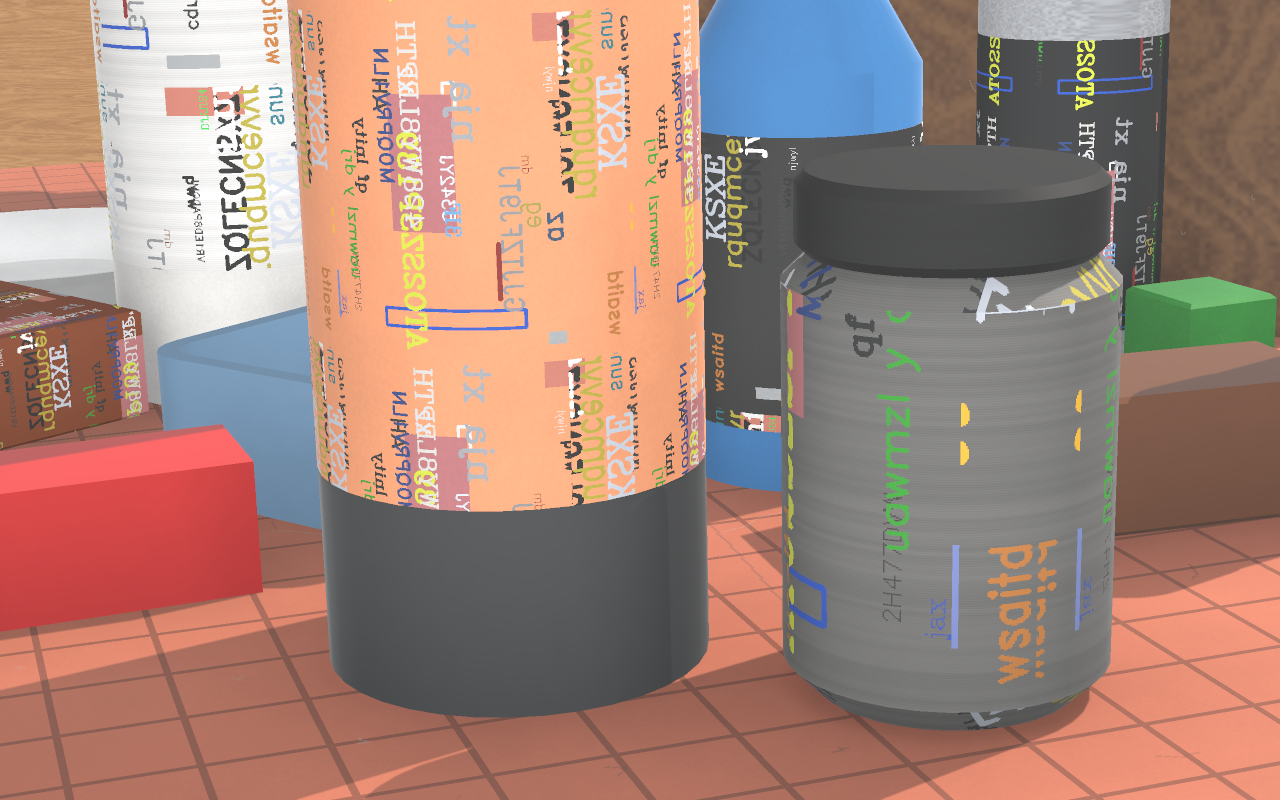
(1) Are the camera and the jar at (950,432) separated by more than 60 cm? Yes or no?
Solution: no
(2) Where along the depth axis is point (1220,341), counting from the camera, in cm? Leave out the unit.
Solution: 59.9
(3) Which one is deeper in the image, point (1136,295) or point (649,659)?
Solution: point (1136,295)
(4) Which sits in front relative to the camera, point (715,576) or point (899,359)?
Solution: point (899,359)
